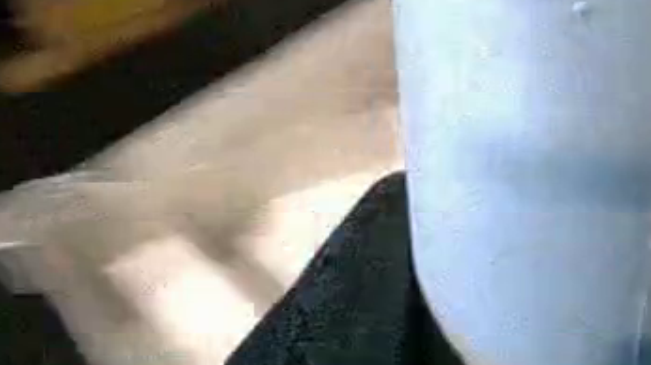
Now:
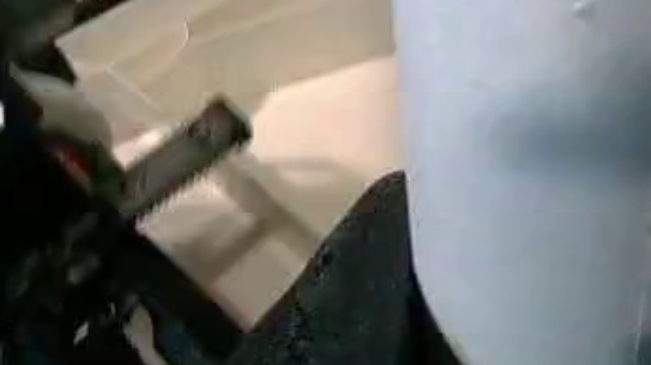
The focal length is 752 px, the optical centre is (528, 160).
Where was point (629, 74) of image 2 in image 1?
moved
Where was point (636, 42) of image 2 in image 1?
moved
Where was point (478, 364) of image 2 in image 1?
moved
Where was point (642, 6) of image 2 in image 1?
moved
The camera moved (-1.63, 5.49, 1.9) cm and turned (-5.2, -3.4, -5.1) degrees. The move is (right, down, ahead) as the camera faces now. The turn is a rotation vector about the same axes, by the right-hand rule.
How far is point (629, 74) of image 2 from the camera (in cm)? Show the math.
Match in image 1: it moved, so can't triangulate
Depth ≈ 6.2 cm
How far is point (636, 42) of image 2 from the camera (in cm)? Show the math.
Match in image 1: it moved, so can't triangulate
Depth ≈ 6.1 cm
